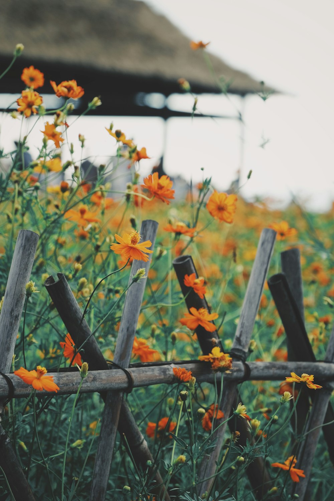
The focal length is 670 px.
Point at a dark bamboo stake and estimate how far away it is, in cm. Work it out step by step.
Pixel: (241, 342)
Edge pixels: (203, 490), (270, 230)
Size in the image = √((270 - 203)² + (490 - 230)²) = 268 px
Actual size ≈ 39.5 cm
Distance = focal length × actual size / size in the image = 670 × 39.5 / 268 = 98.8 cm
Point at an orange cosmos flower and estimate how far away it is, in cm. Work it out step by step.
Pixel: (37, 378)
Edge pixels: (14, 370), (59, 388)
Size in the image = √((59 - 14)² + (388 - 370)²) = 48 px
Actual size ≈ 5.3 cm
Distance = focal length × actual size / size in the image = 670 × 5.3 / 48 = 74.0 cm
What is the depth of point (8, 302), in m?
0.775
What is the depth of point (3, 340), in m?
0.765
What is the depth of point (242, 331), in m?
0.979
